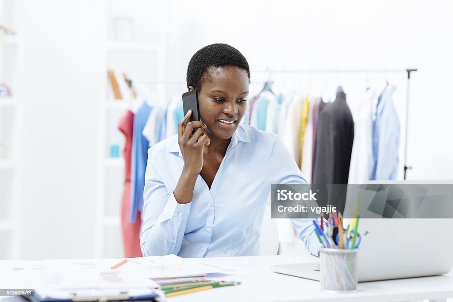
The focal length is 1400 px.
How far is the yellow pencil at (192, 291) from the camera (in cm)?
305.7
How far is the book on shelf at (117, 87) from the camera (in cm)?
768.9
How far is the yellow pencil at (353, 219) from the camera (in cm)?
313.4
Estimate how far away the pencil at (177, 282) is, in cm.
309.9
